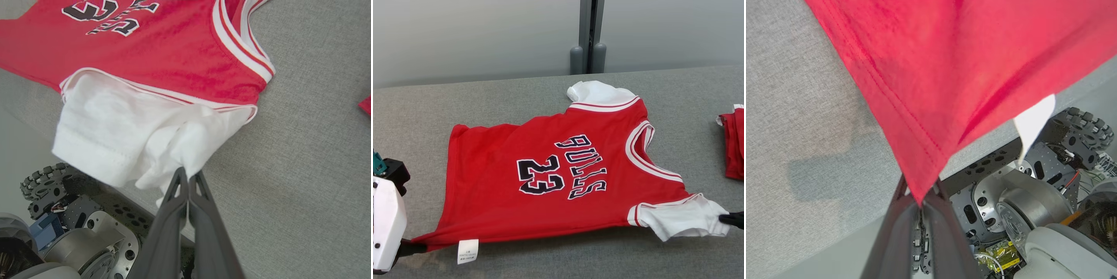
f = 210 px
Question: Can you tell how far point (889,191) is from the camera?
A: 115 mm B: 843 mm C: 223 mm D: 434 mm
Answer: C: 223 mm

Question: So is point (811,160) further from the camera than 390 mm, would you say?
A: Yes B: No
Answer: B: No

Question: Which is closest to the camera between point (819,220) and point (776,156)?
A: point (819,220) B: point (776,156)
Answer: B: point (776,156)

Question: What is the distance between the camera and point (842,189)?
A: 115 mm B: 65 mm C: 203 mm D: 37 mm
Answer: C: 203 mm

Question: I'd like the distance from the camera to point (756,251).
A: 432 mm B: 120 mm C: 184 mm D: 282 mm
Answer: C: 184 mm

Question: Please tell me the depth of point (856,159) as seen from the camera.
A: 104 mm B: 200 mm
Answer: B: 200 mm

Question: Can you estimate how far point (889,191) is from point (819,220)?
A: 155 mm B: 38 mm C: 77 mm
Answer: C: 77 mm

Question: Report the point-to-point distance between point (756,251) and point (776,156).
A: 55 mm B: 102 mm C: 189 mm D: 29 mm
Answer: B: 102 mm

